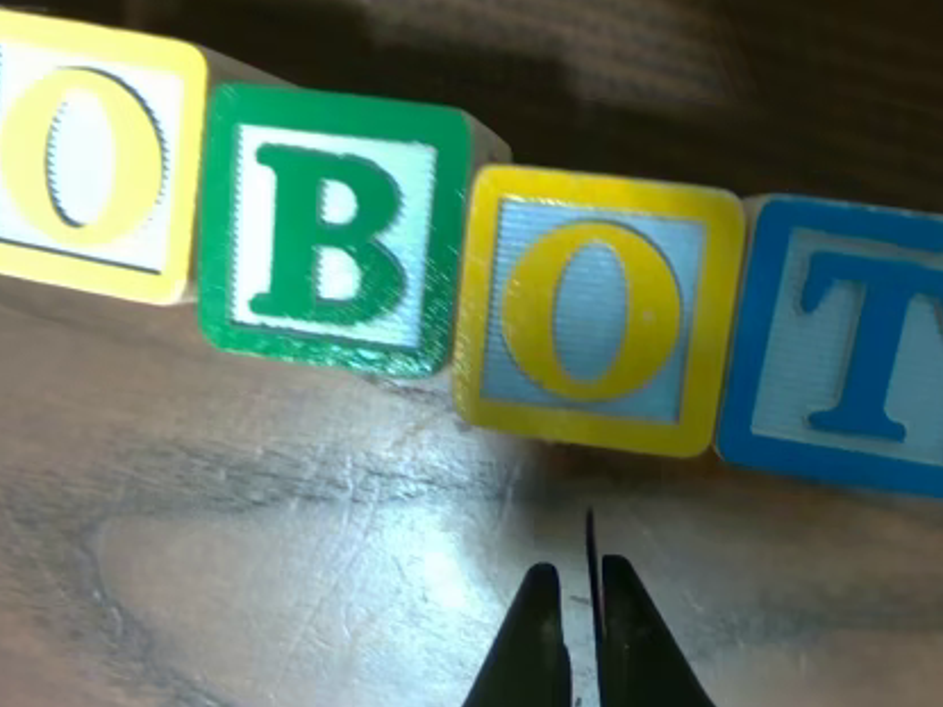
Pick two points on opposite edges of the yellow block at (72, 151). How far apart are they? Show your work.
Real size ≈ 3.0 cm
Opposite edges: (60, 285), (85, 23)
Apparent size = √((85 − 60)² + (285 − 23)²) = 263 px
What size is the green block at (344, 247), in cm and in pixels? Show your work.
Real size ≈ 3.0 cm
Opposite edges: (329, 365), (363, 99)
Apparent size = √((363 − 329)² + (365 − 99)²) = 268 px
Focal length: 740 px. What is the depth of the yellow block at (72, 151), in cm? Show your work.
Distance = focal length × real size / apparent size = 740 × 3.0 / 263 = 8.4 cm
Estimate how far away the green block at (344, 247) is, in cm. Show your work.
Distance = focal length × real size / apparent size = 740 × 3.0 / 268 = 8.3 cm
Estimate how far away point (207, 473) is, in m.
0.121
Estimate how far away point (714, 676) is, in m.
0.120
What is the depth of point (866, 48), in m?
0.102
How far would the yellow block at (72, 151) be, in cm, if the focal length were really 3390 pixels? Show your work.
Distance = focal length × real size / apparent size = 3390 × 3.0 / 263 = 38.7 cm
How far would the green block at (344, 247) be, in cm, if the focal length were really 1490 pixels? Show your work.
Distance = focal length × real size / apparent size = 1490 × 3.0 / 268 = 16.7 cm
